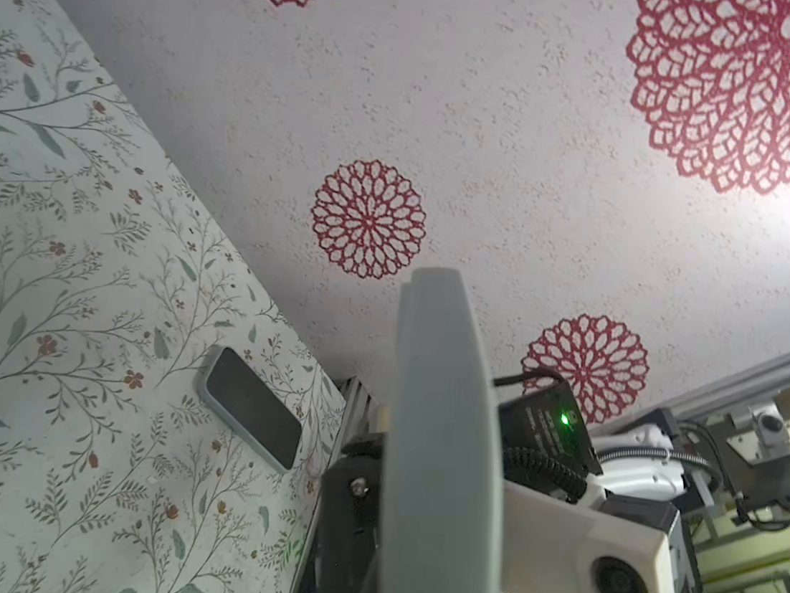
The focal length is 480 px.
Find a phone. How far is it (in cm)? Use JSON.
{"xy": [231, 388], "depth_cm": 53.5}
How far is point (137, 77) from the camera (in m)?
0.651
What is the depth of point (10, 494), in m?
0.325
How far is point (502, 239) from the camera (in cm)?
71.5
